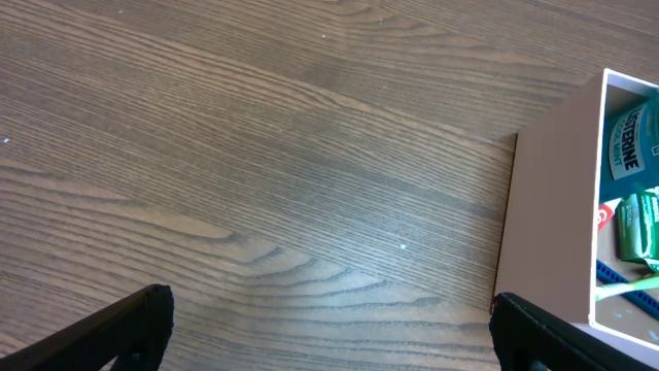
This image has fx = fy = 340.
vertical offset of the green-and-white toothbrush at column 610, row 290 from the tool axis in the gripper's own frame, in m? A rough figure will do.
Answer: down by 0.13
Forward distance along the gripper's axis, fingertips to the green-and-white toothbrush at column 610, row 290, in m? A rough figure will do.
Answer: 0.15
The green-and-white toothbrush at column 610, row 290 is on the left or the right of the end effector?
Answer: right
